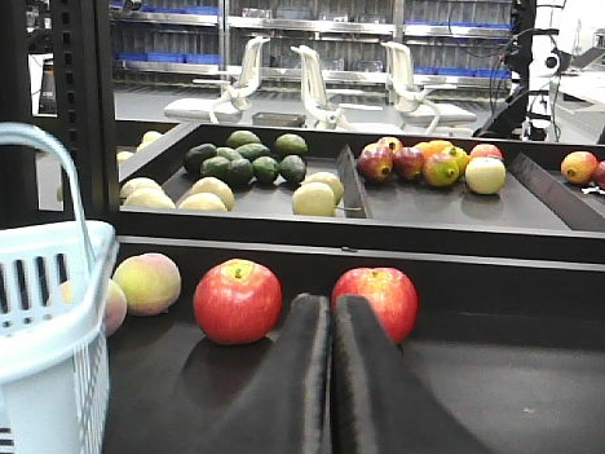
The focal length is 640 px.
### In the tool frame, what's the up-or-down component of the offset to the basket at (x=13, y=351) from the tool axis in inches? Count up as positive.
-5.3

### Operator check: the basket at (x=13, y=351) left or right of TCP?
left

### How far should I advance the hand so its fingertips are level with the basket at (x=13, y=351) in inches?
7.4

